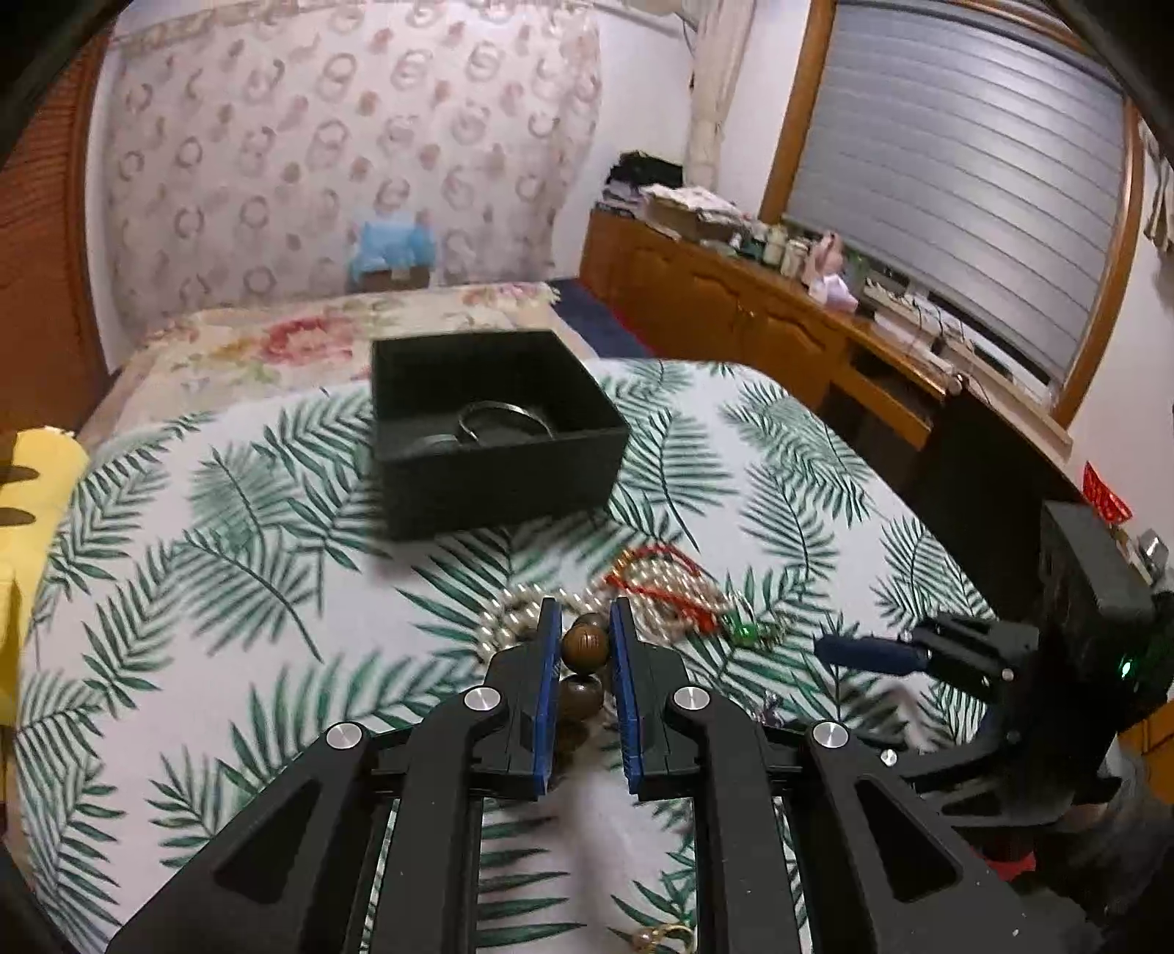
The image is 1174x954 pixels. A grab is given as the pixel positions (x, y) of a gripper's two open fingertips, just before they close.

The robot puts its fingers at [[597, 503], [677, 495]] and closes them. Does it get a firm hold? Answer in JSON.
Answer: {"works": false, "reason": "misses"}

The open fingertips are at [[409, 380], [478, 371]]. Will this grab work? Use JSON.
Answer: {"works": false, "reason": "too_narrow"}

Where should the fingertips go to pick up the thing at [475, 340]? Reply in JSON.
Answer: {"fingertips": [[355, 437], [399, 433]]}

